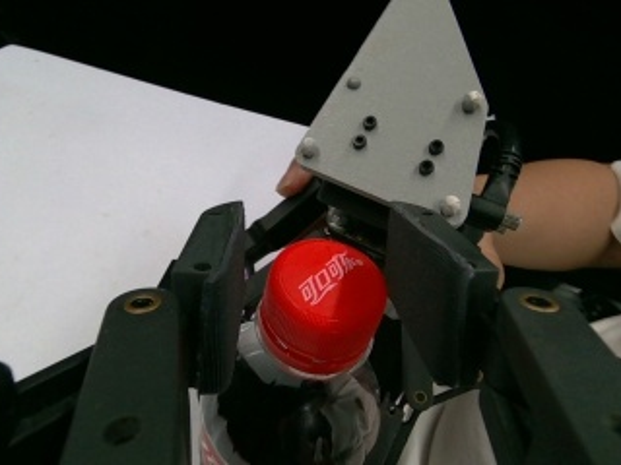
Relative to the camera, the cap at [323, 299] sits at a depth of 10.7 cm.
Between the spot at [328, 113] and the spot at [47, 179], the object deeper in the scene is the spot at [47, 179].
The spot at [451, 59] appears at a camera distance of 13.6 cm.
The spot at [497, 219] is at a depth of 15.4 cm.
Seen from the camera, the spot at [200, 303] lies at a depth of 7.6 cm.
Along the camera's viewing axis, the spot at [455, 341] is 8.2 cm out.
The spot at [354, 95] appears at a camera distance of 13.9 cm.
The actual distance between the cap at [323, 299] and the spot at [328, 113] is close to 6.4 cm.
